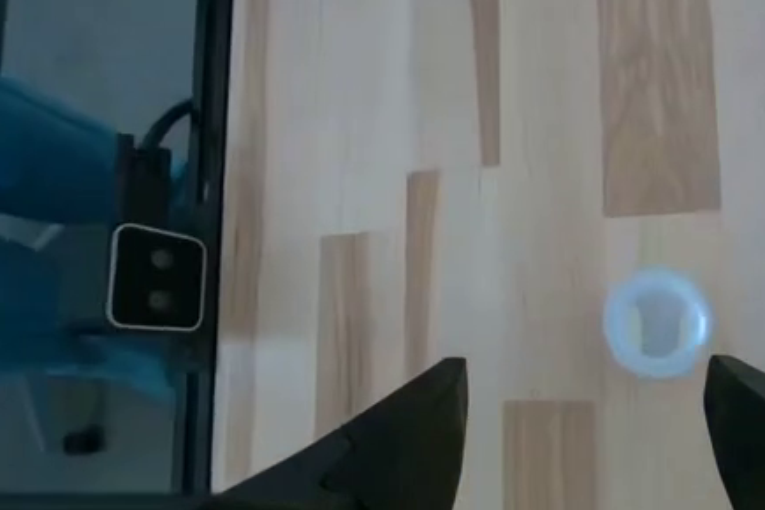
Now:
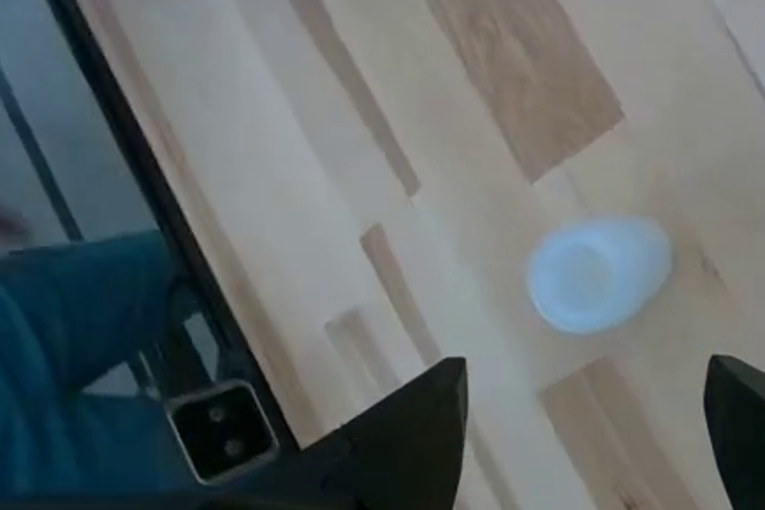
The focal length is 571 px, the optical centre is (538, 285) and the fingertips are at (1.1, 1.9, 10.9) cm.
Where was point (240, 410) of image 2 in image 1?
[182, 267]
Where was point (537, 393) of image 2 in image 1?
[507, 402]
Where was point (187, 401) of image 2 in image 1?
[139, 229]
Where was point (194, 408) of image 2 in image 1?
[142, 241]
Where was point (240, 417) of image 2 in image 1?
[179, 274]
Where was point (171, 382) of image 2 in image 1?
[127, 208]
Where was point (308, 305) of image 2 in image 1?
[314, 207]
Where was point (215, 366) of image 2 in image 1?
[179, 212]
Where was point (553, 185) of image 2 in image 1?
[624, 229]
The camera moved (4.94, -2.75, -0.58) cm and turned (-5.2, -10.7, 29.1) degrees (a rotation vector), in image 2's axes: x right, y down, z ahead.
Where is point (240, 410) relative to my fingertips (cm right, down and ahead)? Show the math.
Same point in image 1: (182, 267)
Lens distortion: small
Corrected for the turn = (182, 267) rotated by (5.2, 10.7, -29.1) degrees = (333, 355)
Shift in x = 333 − 240 = 93 px
Pixels from centre = 333 − 538 = -205 px
Depth = (focal length × move right − pixels from centre × move ahead) ÷ shift = (571 × 4.94 − (-205) × (-0.58)) ÷ 93 = (2820.74 − 118.9) ÷ 93 = 2701.84 ÷ 93 = 29.1 cm
Right of the camera ≈ -15.4 cm
Down from the camera ≈ 6.4 cm
Offset = (right, down, depth) − fingertips = (-15.4, 6.4, 29.1) − (1.1, 1.9, 10.9) = (-16.5, 4.5, 18.2) cm
Is that point where the fingertips would close? no
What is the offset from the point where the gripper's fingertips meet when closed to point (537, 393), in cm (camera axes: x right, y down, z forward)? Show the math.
Same point in image 1: (507, 402)
Lens distortion: small
Corrected for the turn = (507, 402) rotated by (5.2, 10.7, -29.1) degrees = (658, 326)
Shift in x = 658 − 537 = 121 px
Pixels from centre = 658 − 538 = 120 px
Depth = (focal length × move right − pixels from centre × move ahead) ÷ shift = (571 × 4.94 − 120 × (-0.58)) ÷ 121 = (2820.74 − (-69.6)) ÷ 121 = 2890.34 ÷ 121 = 23.9 cm
Right of the camera = (x − centre x) × depth ÷ focal length = (537 − 538) × 23.9 ÷ 571 = 0.0 cm
Down from the camera = (y − centre y) × depth ÷ focal length = (393 − 285) × 23.9 ÷ 571 = 4.5 cm
Offset = (right, down, depth) − fingertips = (0.0, 4.5, 23.9) − (1.1, 1.9, 10.9) = (-1.1, 2.6, 13.0) cm
Is that point where the fingertips would close? no
